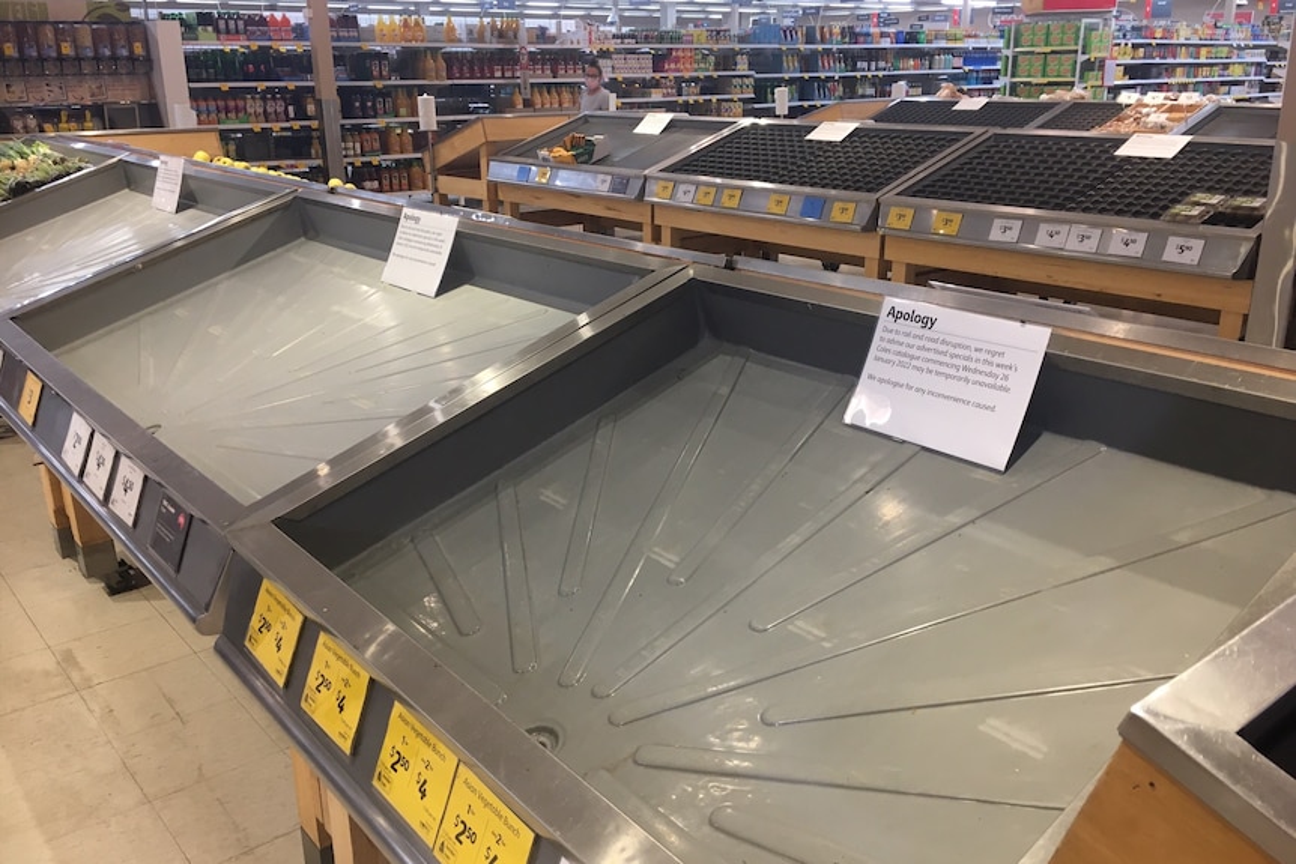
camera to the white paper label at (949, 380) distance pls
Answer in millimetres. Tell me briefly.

The white paper label at (949, 380) sits 1691 mm from the camera.

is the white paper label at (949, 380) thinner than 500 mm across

Yes

